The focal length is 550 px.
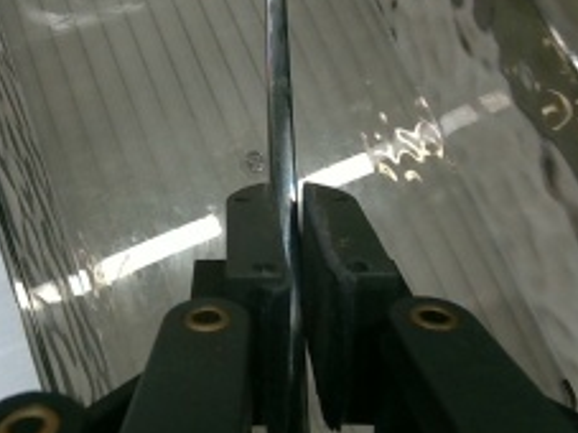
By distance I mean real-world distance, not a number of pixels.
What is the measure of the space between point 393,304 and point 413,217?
0.144 metres

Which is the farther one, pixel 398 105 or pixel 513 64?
pixel 398 105

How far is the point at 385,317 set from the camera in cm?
7.2

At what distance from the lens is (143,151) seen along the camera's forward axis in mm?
205

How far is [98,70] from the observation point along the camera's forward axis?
0.691 ft

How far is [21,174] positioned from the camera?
0.157 meters

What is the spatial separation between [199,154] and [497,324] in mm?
126

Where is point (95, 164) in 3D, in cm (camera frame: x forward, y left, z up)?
(20.2, 7.3, 2.0)

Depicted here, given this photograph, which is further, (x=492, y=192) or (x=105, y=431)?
(x=492, y=192)

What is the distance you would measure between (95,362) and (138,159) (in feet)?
0.245

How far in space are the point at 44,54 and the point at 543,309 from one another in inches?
8.26

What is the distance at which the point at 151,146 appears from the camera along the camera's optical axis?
20.6 cm

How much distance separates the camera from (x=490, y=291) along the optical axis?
211 millimetres

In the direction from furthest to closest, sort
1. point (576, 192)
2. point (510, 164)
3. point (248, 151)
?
point (248, 151)
point (510, 164)
point (576, 192)

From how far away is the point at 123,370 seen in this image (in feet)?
0.610

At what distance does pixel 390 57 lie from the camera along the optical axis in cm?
22.8

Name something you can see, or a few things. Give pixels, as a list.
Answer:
- metal chopstick (278, 77)

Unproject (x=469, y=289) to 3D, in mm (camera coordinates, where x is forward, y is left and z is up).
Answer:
(209, -66, -26)
